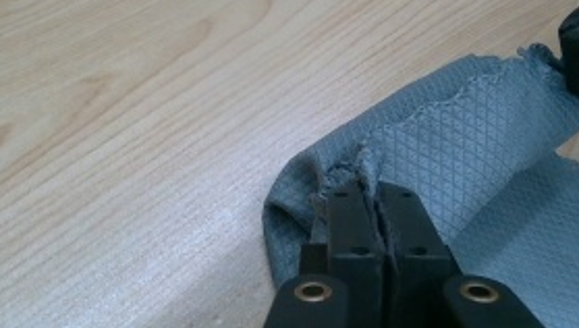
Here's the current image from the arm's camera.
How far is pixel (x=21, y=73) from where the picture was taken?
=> 166mm
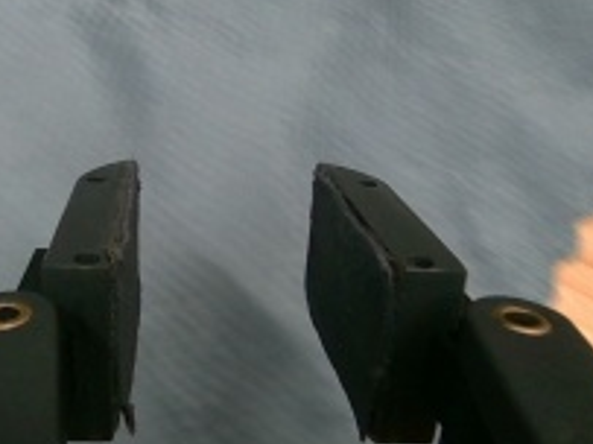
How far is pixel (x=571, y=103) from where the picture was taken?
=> 164mm
